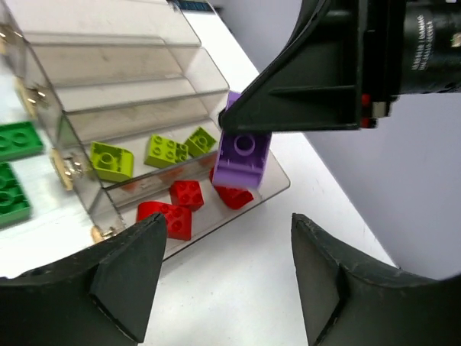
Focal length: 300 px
What is the Euclidean distance from the gripper fingertips to the purple brick seen at (243, 153) in inches? -> 2.2
The small square green plastic brick seen at (20, 141), left or right of the fingertips, and how much in inches? -> 8.0 to the left
From the tips of the fingers, how far forward along the approach axis is the small square green plastic brick seen at (20, 141) in inches? -> 5.0
